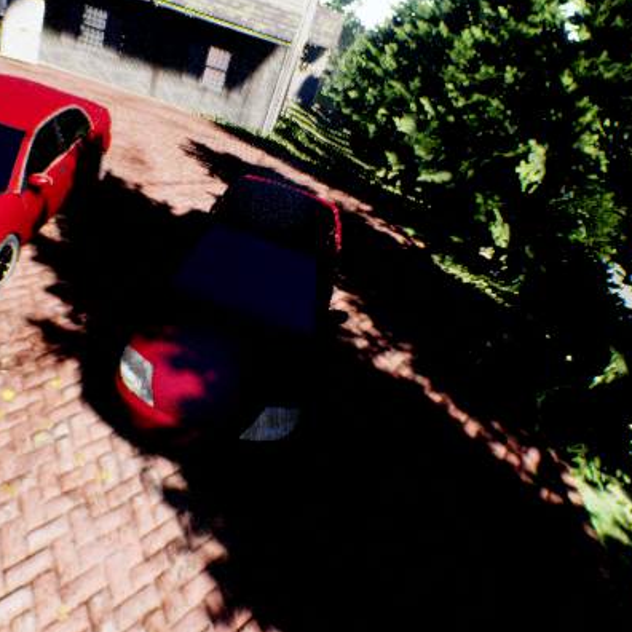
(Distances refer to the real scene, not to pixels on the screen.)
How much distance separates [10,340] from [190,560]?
296 cm

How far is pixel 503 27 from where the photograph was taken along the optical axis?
15.0 meters

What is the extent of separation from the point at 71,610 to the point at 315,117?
51.7 m

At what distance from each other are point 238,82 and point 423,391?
16.0 meters

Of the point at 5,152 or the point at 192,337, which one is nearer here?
the point at 192,337

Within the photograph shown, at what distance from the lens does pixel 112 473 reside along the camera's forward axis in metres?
4.47

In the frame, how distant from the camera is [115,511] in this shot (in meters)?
4.22

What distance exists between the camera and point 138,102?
1665cm

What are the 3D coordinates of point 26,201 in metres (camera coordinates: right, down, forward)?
(-3.46, -1.36, 5.55)

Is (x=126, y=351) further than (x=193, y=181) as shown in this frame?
No

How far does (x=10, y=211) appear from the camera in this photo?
527cm

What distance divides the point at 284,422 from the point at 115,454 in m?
1.60

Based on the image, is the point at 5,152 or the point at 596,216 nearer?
the point at 5,152

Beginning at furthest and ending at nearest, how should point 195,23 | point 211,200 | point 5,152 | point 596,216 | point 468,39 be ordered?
point 468,39
point 195,23
point 596,216
point 211,200
point 5,152

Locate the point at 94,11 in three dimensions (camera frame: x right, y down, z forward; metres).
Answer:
(-10.05, -13.86, 20.94)

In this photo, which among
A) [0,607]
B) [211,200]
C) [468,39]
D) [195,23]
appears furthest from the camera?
[468,39]

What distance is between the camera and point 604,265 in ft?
24.0

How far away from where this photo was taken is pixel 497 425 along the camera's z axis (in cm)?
717

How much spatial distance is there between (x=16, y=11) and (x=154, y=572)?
19865mm

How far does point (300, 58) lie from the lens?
2842 centimetres

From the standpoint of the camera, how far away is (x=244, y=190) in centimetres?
637

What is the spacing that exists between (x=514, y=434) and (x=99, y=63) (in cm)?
1946

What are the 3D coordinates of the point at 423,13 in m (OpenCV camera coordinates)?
(6.01, -17.42, 29.19)
